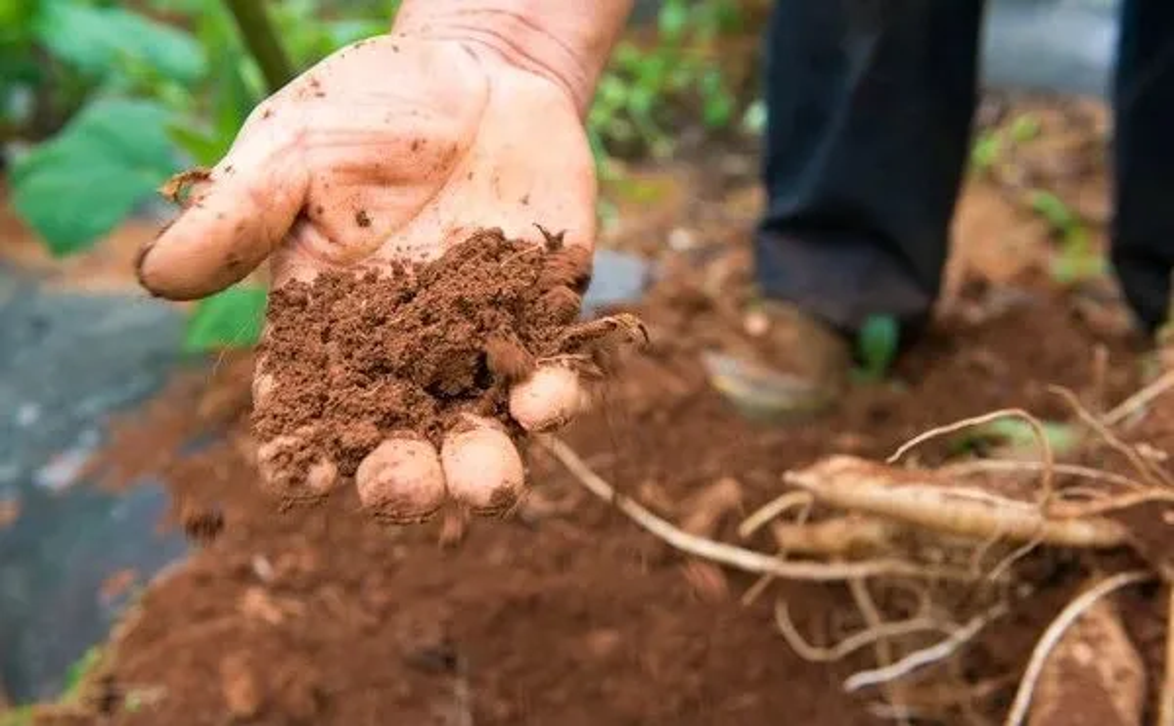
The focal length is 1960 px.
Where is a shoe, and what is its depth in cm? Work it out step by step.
Position in the image: (779, 364)
Opposite edges: (703, 364), (850, 363)
Size in the image = sqrt((850 - 703)^2 + (364 - 363)^2) = 147 px
True size ≈ 9.3 cm
Distance = focal length * true size / size in the image = 1960 * 9.3 / 147 = 124.0 cm
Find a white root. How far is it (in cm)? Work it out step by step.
Position in the image: (732, 550)
Opposite edges: (541, 445), (963, 578)
Size in the image = sqrt((963 - 541)^2 + (578 - 445)^2) = 442 px
True size ≈ 23.1 cm
Distance = focal length * true size / size in the image = 1960 * 23.1 / 442 = 102.4 cm
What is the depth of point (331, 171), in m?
0.87
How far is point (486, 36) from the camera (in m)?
0.96
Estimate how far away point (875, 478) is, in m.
0.95
